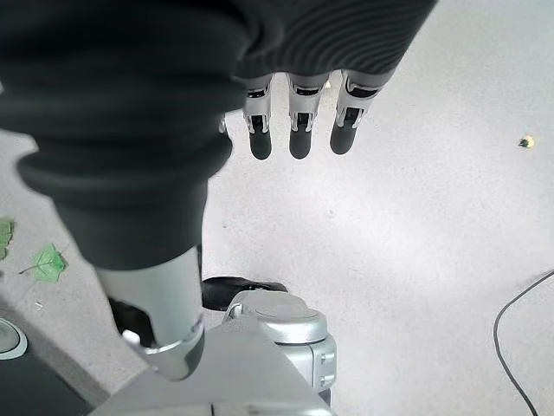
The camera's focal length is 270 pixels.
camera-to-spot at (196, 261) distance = 0.073 meters
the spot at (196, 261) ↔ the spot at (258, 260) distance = 0.508 meters
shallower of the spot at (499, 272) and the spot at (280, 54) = the spot at (280, 54)
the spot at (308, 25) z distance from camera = 0.067 meters
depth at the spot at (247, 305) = 0.294 meters
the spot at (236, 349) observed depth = 0.169 meters
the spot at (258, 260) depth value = 0.575 meters
